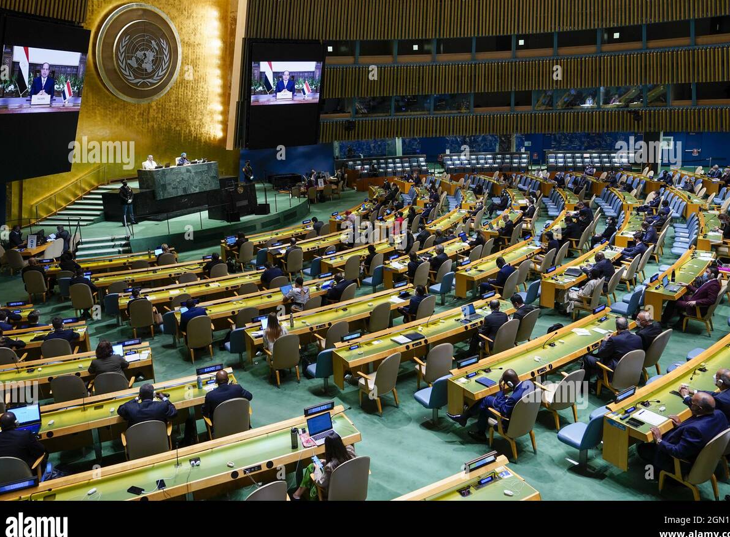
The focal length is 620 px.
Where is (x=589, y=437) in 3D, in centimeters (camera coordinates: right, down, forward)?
(236, 177, 653)

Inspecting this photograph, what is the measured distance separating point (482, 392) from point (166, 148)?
2084 cm

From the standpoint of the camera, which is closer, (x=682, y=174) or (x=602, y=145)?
(x=682, y=174)

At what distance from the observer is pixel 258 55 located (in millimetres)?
22069

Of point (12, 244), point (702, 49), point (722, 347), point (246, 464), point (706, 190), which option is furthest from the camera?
point (702, 49)

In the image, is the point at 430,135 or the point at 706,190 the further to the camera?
the point at 430,135

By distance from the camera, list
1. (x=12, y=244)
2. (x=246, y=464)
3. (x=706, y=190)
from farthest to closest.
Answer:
(x=706, y=190) → (x=12, y=244) → (x=246, y=464)

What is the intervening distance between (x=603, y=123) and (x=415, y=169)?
884 cm

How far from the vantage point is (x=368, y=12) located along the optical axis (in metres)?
27.8

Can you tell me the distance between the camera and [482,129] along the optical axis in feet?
98.8

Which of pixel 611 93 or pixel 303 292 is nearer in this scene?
pixel 303 292

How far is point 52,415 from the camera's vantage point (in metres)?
7.10

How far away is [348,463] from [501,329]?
439 centimetres

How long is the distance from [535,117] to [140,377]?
80.4ft

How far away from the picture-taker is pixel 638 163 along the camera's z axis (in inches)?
1135

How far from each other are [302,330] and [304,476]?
4.15 meters

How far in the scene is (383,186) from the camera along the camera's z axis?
1137 inches

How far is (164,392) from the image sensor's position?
7.55 metres

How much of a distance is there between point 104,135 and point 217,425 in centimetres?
1865

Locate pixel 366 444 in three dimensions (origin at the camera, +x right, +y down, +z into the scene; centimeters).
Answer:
(2, 212, 753)

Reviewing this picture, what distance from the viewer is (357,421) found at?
319 inches

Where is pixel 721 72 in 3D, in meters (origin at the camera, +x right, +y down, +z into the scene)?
(14.51, -7.98, 25.02)

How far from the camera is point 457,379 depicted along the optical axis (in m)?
7.57
